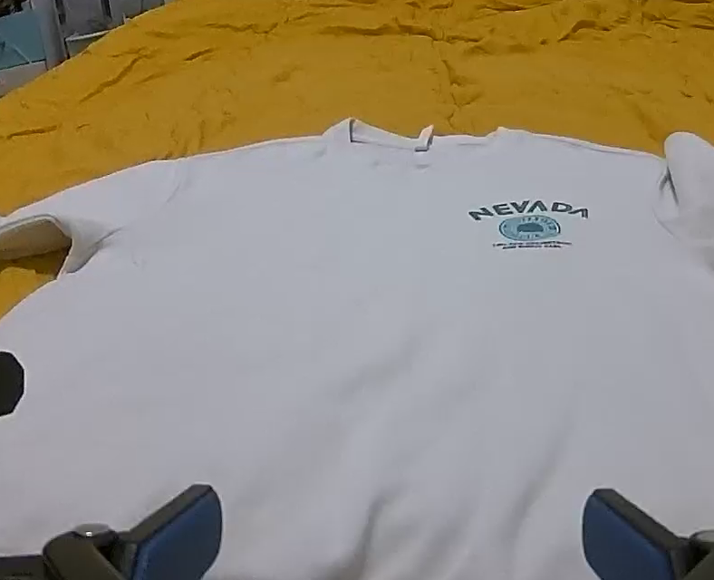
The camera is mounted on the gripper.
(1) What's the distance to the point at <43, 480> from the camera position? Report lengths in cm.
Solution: around 28.5 centimetres
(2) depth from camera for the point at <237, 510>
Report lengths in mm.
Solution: around 259 millimetres
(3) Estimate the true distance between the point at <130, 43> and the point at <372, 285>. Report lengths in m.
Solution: around 0.966 metres
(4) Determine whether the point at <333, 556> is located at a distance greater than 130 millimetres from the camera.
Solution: yes
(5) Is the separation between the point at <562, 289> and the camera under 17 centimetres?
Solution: no
